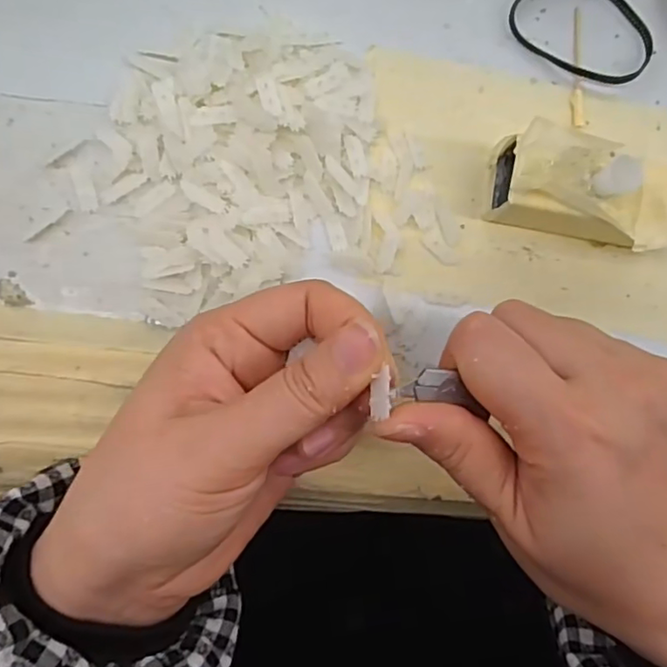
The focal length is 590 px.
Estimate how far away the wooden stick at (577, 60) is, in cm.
27.9
